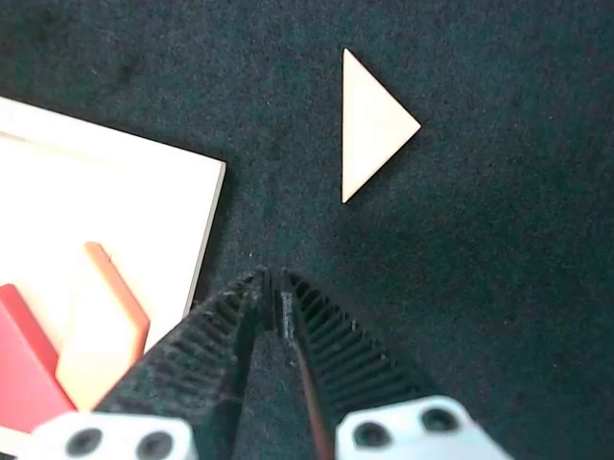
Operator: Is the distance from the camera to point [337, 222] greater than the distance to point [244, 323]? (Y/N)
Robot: Y
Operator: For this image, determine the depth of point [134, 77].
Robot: 14.6 cm
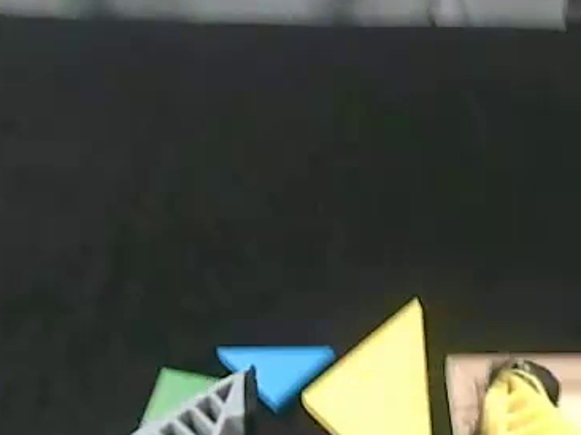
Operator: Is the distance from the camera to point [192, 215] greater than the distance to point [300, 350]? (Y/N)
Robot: Y
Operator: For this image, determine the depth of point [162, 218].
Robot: 33.4 cm
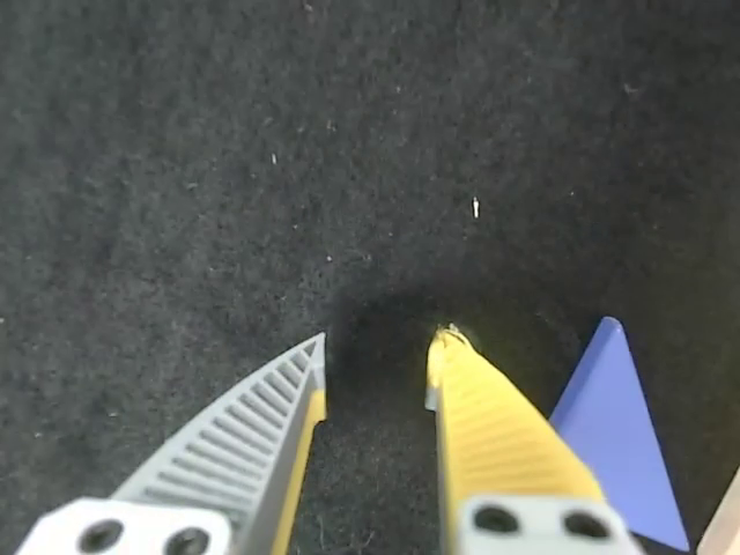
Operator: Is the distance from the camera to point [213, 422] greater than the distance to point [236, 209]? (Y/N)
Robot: N
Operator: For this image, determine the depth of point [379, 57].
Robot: 11.6 cm
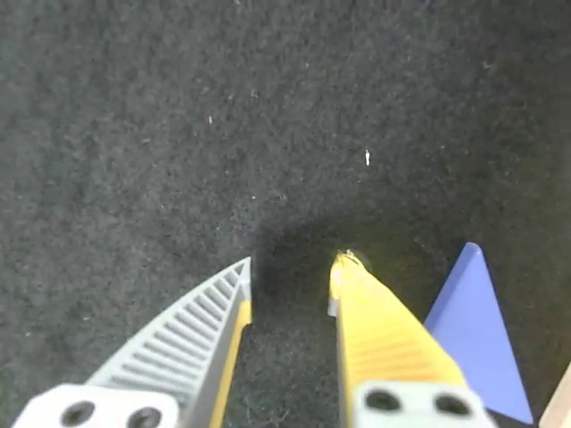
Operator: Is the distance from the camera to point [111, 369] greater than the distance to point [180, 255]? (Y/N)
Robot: N
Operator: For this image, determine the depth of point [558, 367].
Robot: 13.6 cm
